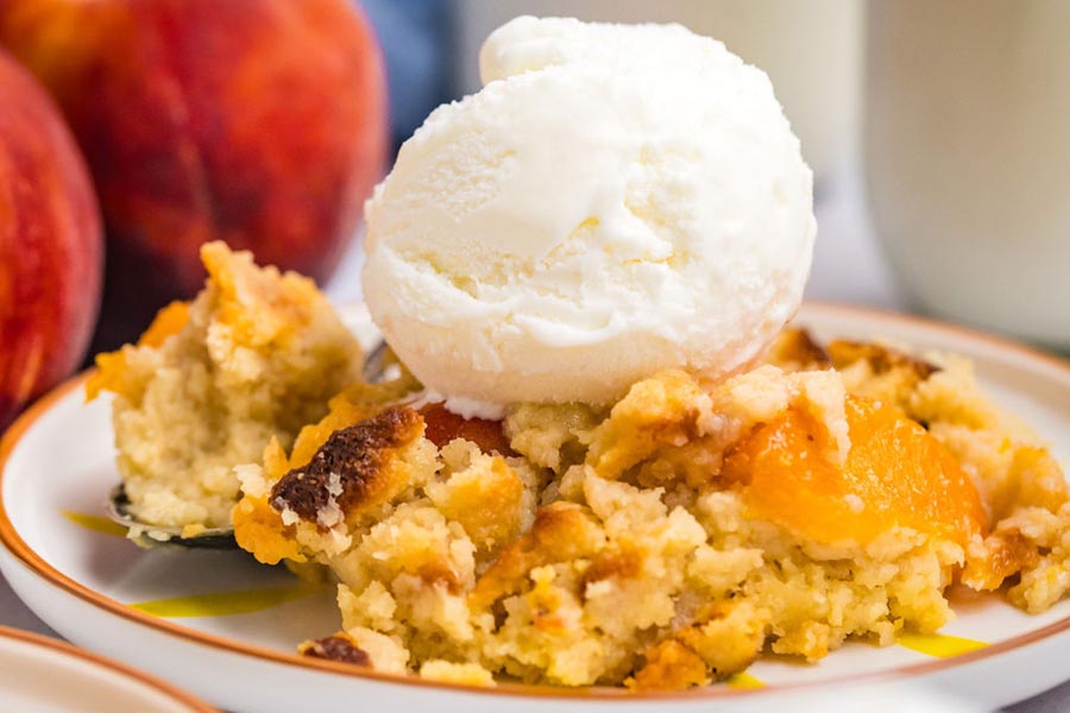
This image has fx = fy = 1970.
As far as I can tell, the scoop of vanilla ice cream is 0.27 m from the camera.
Comparing how far the baked cobbler piece at [220, 387] and the spot at [1044, 44] are from the camera, the nearer is the baked cobbler piece at [220, 387].
The estimated depth of the peach slice at [857, 484] from the camera is 0.25 m.
Between the spot at [542, 348] and the spot at [193, 58], the greater distance from the camera belongs to the spot at [193, 58].
Measured in 3D, the distance from the peach slice at [857, 484] to the scoop of vanilla ice cream at [591, 216] is 0.05 m.
As far as I can tell, the spot at [1058, 137] is 0.36 m from the camera.
The baked cobbler piece at [220, 387] lies at a distance from the spot at [1058, 137] of about 0.17 m.
